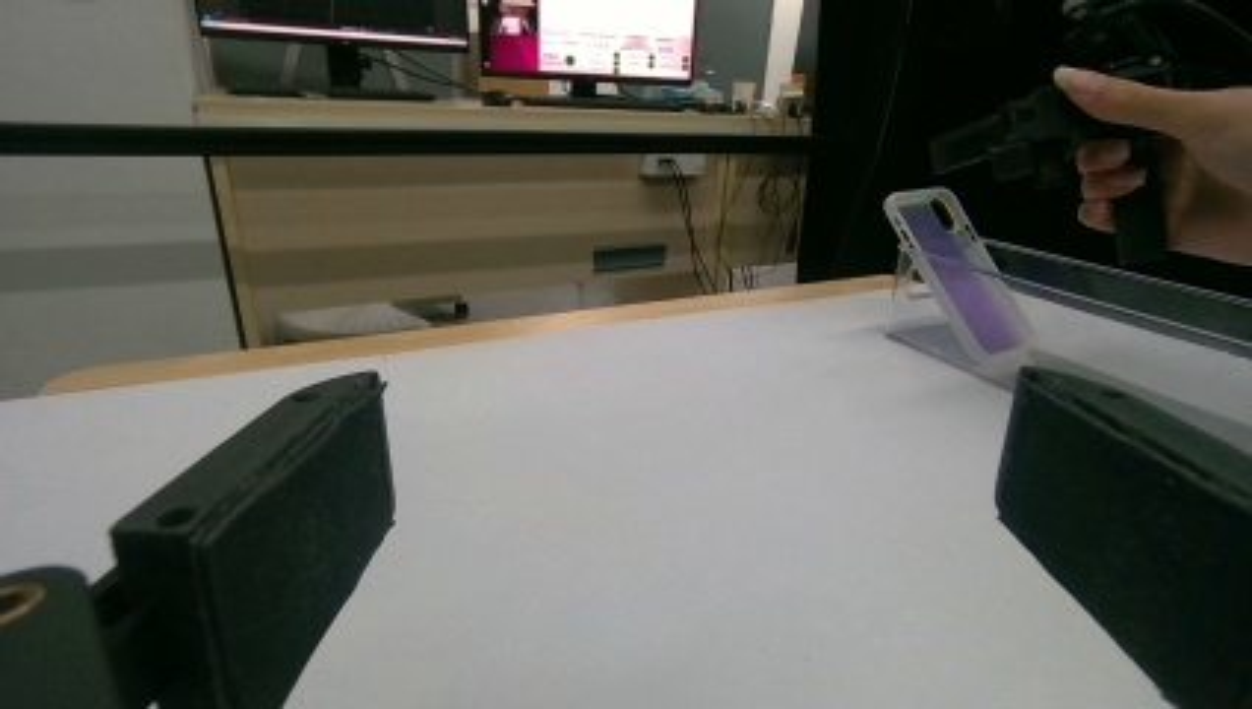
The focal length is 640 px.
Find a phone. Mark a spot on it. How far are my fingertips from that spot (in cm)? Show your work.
Where the fingertips would meet: at (682, 395), depth ≈ 11.4 cm
Phone: at (928, 217), depth ≈ 50.3 cm
Forward = object depth - fingertip depth = 50.3 - 11.4 = 38.9 cm
Right of the fingertips ≈ 22.7 cm
Down from the fingertips ≈ -11.5 cm
Straight-line distance = √(forward² + right² + down²) = √(38.9² + 22.7² + (-11.5)²) = 46.5 cm
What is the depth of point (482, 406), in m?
0.369
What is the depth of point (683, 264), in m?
1.762
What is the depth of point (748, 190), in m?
1.761
